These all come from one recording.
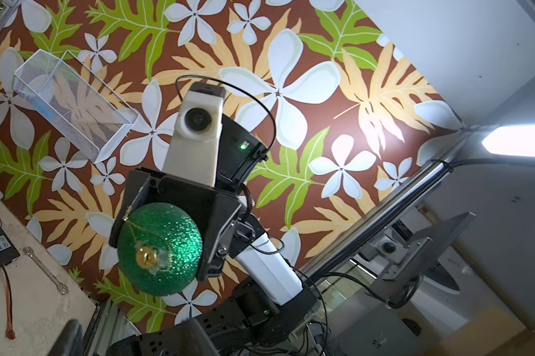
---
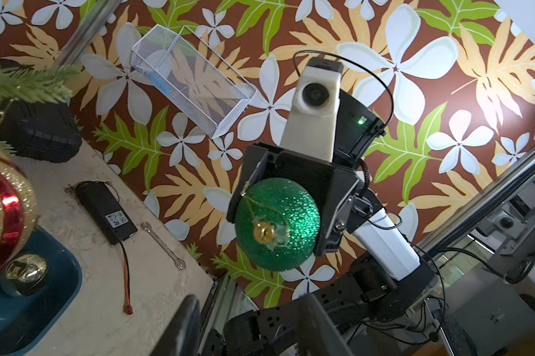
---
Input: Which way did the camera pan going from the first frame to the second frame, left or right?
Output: left
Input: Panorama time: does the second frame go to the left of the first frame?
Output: yes
